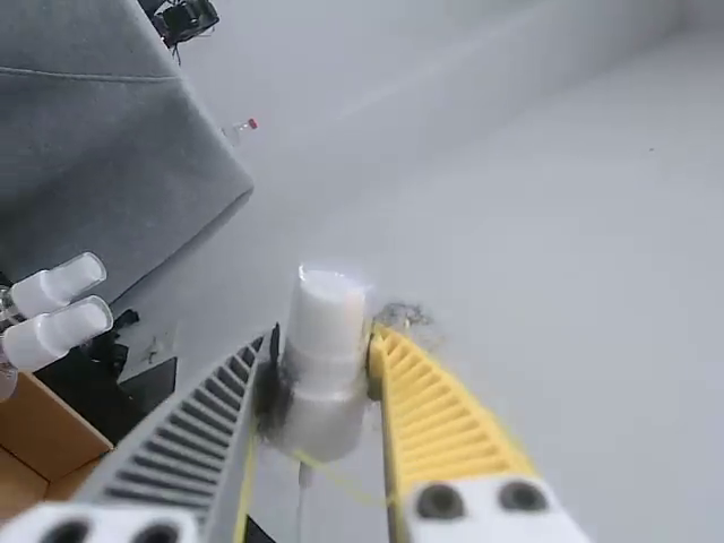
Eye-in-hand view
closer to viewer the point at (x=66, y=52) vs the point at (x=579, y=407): the point at (x=66, y=52)
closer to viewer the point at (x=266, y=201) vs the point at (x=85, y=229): the point at (x=85, y=229)
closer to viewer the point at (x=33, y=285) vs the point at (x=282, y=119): the point at (x=33, y=285)
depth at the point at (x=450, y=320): 101.5 cm
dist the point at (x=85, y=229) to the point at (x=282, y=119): 106.2 cm
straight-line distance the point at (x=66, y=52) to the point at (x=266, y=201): 121.1 cm
